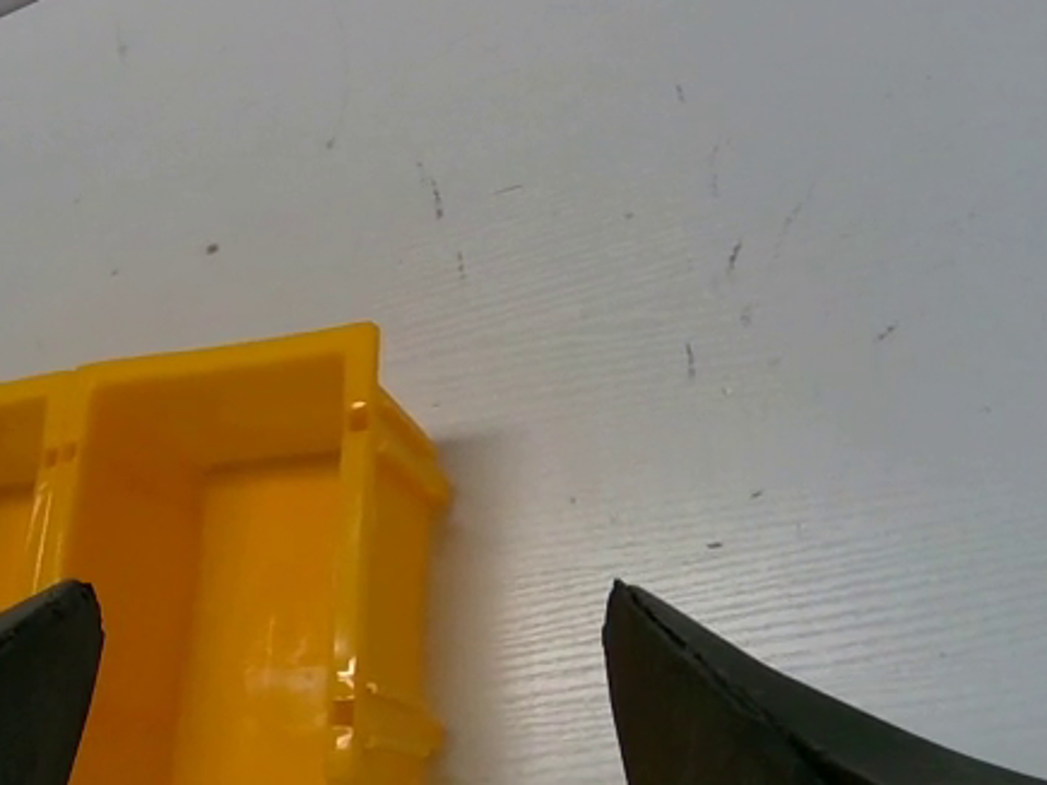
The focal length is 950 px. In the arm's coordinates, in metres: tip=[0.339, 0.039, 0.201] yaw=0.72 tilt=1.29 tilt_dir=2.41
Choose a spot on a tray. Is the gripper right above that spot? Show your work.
Tray: at (234, 608)
Spot straight below the gripper: (590, 747)
Gap right in the image ≈ -0.136 m
Gap up in the image ≈ 0.060 m
Image right, in the arm's axes = (cos(yaw), sin(yaw)) = (cos(0.72), sin(0.72)) = (0.752, 0.659)
Image up, in the arm's axes = (-sin(yaw), cos(yaw)) = (-0.659, 0.752)
Move = gap right × image right + gap up × image up = -0.136 × (0.752, 0.659) + 0.060 × (-0.659, 0.752) = (-0.142, -0.045) m
Goal = tip + move = (0.339, 0.039) + (-0.142, -0.045) = (0.197, -0.006) m
Distance to move = √((-0.142)² + (-0.045)²) = 0.149 m
Lined up (within 0.02 m)? 0.149 ≥ 0.02, so no
